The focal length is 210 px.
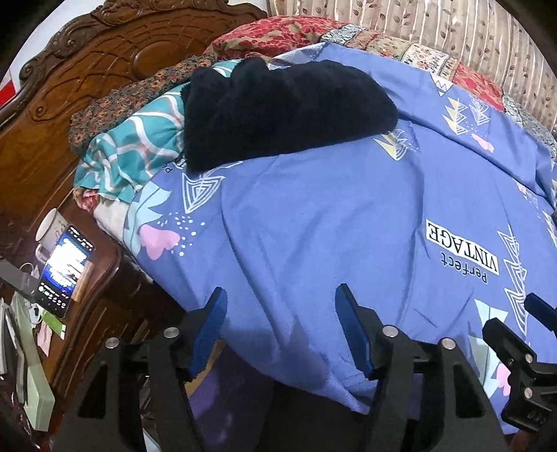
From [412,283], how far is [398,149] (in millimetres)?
307

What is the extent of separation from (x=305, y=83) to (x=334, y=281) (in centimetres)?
40.4

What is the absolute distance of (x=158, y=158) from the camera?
36.1 centimetres

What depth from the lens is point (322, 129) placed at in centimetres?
37.9

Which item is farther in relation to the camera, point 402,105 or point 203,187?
point 402,105

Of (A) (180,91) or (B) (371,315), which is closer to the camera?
(B) (371,315)

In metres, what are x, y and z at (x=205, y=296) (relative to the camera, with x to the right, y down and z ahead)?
(-0.092, 0.076, 0.246)

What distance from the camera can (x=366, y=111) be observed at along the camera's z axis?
38.1cm

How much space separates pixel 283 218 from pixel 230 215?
74 millimetres

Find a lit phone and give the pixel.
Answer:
(64, 267)

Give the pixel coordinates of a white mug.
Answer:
[50,229]

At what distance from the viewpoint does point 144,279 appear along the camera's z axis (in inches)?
15.63

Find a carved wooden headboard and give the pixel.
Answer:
(87,76)

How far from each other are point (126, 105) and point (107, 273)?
437 millimetres

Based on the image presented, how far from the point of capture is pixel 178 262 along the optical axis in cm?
26.5

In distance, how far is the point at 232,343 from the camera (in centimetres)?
23.5

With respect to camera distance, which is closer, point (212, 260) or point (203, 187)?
point (212, 260)

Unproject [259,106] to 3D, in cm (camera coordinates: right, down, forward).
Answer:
(-3.5, -23.3, 33.3)

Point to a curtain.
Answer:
(452,31)

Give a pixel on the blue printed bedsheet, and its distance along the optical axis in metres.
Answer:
(313, 226), 0.279 metres

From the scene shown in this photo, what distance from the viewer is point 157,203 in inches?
12.98

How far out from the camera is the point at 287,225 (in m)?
0.283

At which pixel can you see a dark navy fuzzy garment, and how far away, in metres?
[278, 111], 0.349 metres
